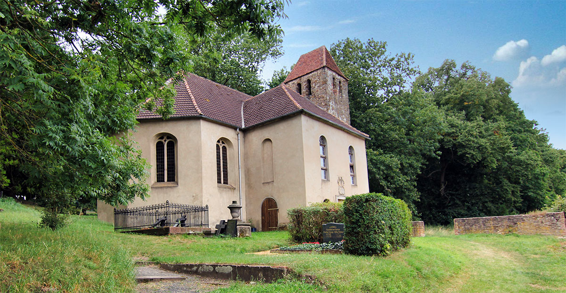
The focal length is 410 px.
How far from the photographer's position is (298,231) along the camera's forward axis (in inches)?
598

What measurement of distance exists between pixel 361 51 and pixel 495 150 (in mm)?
14798

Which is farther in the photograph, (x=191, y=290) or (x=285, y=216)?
(x=285, y=216)

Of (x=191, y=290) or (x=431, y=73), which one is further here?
(x=431, y=73)

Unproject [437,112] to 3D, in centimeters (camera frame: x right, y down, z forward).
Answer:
(1378, -301, 3666)

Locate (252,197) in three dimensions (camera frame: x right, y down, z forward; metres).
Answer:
(-1.74, 2.93, 23.53)

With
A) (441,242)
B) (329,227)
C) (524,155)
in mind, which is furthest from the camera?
(524,155)

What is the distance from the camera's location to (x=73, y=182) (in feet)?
25.4

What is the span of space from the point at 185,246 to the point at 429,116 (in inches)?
1074

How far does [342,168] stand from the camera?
82.8 ft

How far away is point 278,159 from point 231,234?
23.5ft

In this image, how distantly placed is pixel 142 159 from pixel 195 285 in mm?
5015

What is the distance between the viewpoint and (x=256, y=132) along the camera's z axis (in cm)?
2414

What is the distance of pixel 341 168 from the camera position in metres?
25.1

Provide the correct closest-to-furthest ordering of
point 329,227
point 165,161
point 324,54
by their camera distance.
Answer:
point 329,227
point 165,161
point 324,54

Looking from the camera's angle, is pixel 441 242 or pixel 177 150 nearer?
pixel 441 242

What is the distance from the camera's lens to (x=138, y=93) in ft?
39.6

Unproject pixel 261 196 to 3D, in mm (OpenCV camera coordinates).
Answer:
(-1238, 2808, 23188)

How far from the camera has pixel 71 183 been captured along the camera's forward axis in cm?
776

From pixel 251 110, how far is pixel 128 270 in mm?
18454

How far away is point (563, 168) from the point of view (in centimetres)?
5300

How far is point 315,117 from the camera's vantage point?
76.7 feet

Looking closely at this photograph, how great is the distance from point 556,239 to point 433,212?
72.3ft
